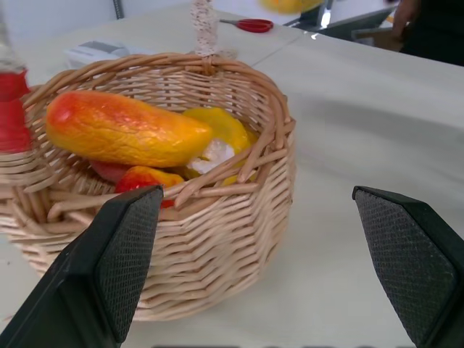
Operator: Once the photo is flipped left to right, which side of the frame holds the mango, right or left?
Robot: right
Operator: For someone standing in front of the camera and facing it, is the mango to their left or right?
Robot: right
